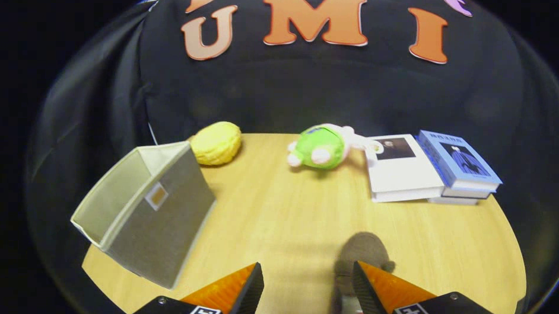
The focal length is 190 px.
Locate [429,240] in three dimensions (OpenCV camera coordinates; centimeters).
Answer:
(28.3, 17.3, 25.3)

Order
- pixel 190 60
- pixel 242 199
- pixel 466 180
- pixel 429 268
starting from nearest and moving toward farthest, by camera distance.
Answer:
pixel 429 268
pixel 466 180
pixel 242 199
pixel 190 60

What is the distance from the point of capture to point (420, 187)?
0.312m

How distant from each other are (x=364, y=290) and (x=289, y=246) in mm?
250

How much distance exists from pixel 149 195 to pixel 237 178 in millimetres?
284

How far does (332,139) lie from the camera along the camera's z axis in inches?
16.81

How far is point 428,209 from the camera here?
0.315 meters

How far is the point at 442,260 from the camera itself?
0.678ft

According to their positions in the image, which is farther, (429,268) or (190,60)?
(190,60)

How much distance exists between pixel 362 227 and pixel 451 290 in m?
0.239

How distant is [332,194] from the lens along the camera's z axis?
1.337 feet

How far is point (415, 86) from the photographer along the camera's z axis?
0.522 metres

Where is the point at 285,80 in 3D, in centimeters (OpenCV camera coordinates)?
(1.1, -32.7, 67.0)

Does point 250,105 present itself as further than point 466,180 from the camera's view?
Yes

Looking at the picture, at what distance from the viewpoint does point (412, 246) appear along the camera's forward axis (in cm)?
25.6

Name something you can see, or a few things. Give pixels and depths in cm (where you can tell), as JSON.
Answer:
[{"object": "dark shoe", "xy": [361, 244]}, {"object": "yellow round toy", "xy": [215, 142], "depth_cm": 53.3}, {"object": "storage box", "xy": [145, 214], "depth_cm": 22.6}]

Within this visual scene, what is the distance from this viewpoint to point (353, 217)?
1.125 ft

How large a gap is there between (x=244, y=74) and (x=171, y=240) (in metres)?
0.678
